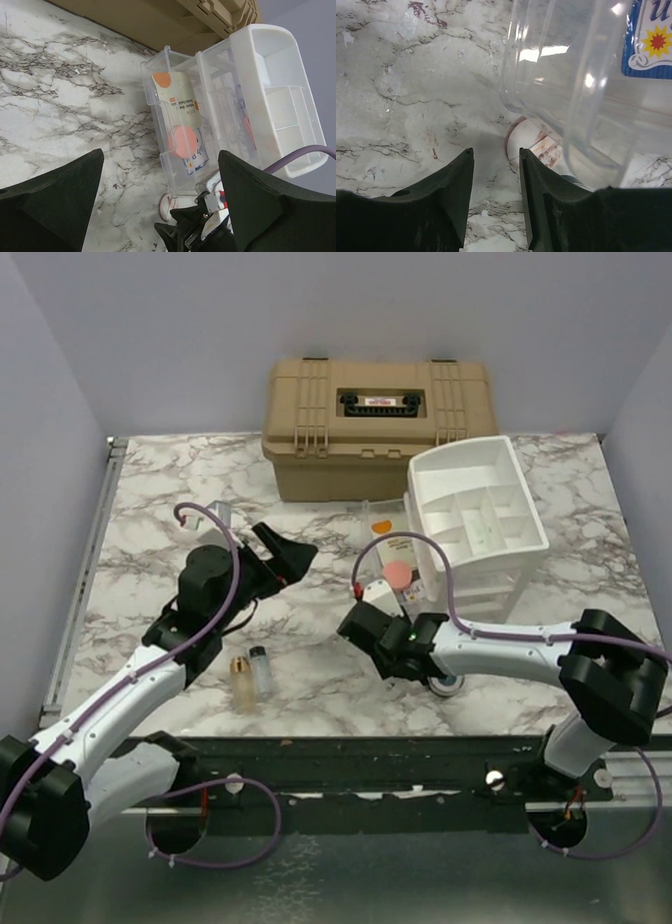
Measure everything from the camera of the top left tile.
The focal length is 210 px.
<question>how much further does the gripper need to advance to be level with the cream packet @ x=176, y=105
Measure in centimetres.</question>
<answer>17.4 centimetres</answer>
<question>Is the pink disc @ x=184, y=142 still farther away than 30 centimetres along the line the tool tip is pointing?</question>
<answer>no</answer>
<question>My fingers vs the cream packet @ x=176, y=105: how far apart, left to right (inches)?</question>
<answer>right by 0.7 inches</answer>
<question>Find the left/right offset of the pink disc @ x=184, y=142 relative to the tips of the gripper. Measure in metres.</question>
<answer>right by 0.031 metres</answer>
